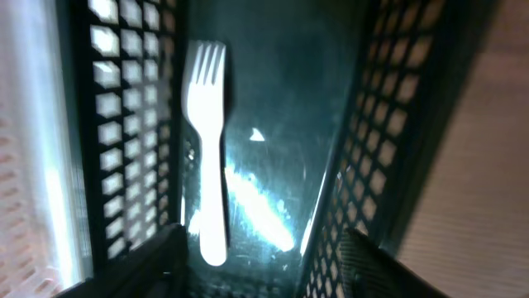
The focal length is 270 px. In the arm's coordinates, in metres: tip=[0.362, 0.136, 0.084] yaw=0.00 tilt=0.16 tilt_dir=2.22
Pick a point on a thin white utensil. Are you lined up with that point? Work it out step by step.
Thin white utensil: pixel (202, 88)
Going straight down, the gripper lands at: (275, 161)
Offset right in the picture ≈ -0.046 m
Offset up in the picture ≈ 0.048 m
Picture right, in the arm's axes = (cos(yaw), sin(yaw)) = (cos(0.00), sin(0.00)) = (1.000, 0.000)
Picture up, in the arm's axes = (-sin(yaw), cos(yaw)) = (0.000, 1.000)
Move = offset right × picture right + offset up × picture up = -0.046 × (1.000, 0.000) + 0.048 × (0.000, 1.000) = (-0.046, 0.048) m
Goal = tip + move = (0.362, 0.136) + (-0.046, 0.048) = (0.316, 0.184) m
Length of the move = √((-0.046)² + 0.048²) = 0.066 m
Lined up (within 0.02 m)? 0.066 ≥ 0.02, so no
